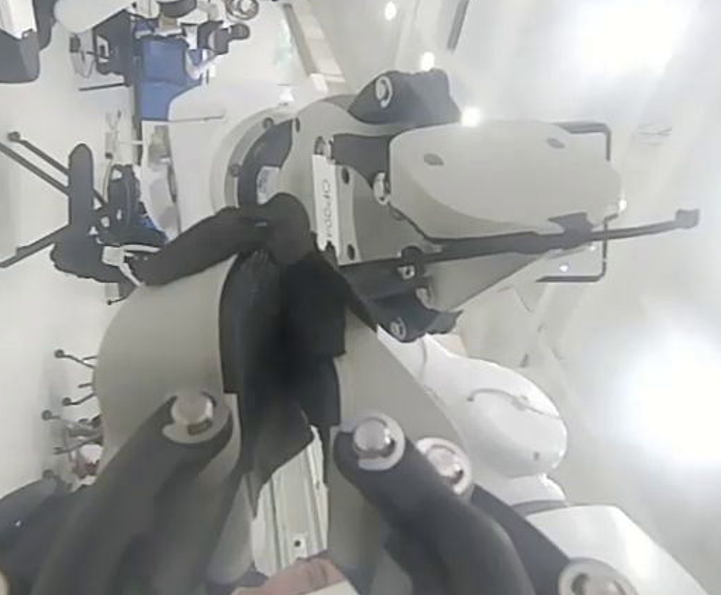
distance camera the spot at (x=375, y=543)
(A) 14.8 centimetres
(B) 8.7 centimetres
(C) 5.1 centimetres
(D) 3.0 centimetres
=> (B)
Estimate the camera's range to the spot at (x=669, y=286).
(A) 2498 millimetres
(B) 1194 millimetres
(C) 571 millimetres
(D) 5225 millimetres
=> (D)
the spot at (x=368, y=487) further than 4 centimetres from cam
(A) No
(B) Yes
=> (B)
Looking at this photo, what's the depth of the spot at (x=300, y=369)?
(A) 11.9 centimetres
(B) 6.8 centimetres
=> (A)
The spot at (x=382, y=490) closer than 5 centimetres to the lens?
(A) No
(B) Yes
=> (A)
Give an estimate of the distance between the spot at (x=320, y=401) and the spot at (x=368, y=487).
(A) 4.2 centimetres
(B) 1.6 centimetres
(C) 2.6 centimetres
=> (C)
